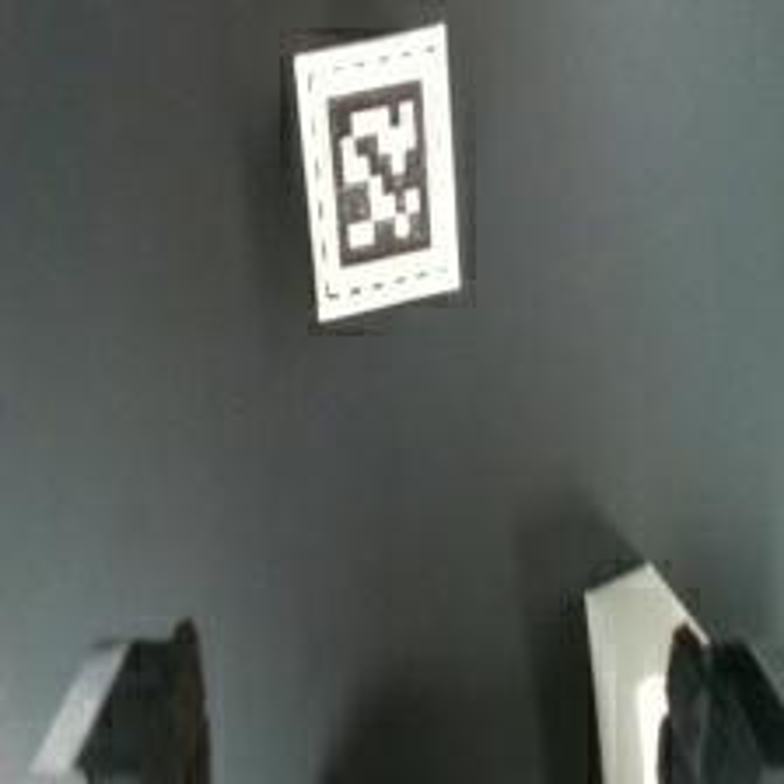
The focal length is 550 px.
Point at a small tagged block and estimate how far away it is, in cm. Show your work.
Pixel: (372, 117)
Edges: (305, 179), (452, 166)
Apparent span = √((452 − 305)² + (179 − 166)²) = 148 px
Actual span ≈ 3.0 cm
Depth = focal length × actual span / apparent span = 550 × 3.0 / 148 = 11.1 cm
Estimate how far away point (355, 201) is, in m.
0.115
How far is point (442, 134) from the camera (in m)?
0.115
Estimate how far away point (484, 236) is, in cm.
14.8
